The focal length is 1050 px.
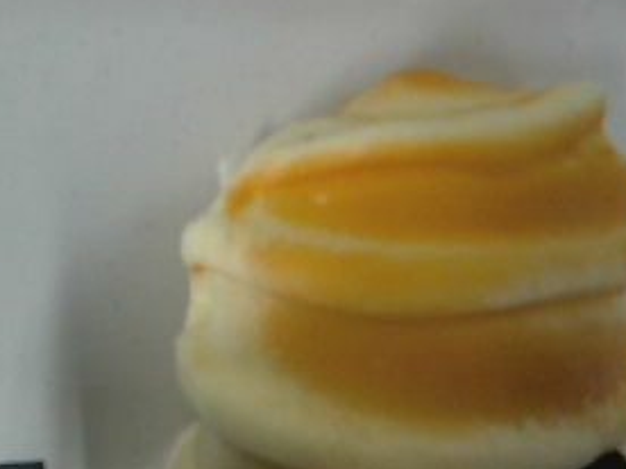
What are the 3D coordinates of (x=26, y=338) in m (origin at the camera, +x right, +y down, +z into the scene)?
(-0.042, 0.016, 0.156)

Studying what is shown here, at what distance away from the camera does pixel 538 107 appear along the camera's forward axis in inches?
5.43

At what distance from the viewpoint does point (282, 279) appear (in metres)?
0.129

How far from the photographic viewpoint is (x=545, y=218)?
0.434ft

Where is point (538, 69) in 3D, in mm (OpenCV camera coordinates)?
(34, -25, 159)

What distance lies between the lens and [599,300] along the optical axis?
135 millimetres

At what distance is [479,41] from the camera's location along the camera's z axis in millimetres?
156

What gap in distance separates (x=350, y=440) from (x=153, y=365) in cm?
4.5

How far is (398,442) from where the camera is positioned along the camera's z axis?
126 mm

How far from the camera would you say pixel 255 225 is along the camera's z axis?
132 millimetres

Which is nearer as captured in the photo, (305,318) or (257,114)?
(305,318)

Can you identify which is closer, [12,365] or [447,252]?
[447,252]

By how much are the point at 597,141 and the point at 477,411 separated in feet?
0.130

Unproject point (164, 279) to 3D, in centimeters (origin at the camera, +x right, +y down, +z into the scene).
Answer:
(-2.2, 0.7, 15.8)

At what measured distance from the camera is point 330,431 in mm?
126

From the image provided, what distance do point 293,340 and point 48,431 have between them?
52 mm

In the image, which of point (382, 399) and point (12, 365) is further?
point (12, 365)

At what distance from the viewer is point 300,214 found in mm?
131

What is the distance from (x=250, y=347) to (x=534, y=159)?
0.139 feet

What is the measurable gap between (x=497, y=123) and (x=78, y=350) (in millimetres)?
70

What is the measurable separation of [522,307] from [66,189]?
6.5 centimetres
